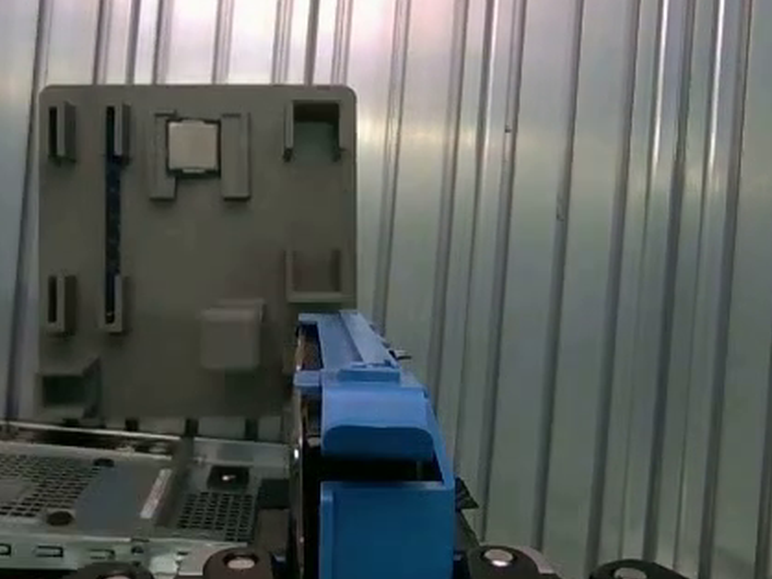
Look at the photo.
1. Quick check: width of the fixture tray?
21 cm or so.
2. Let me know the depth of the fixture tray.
Looks like 48 cm.
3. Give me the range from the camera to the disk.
About 11 cm from the camera.
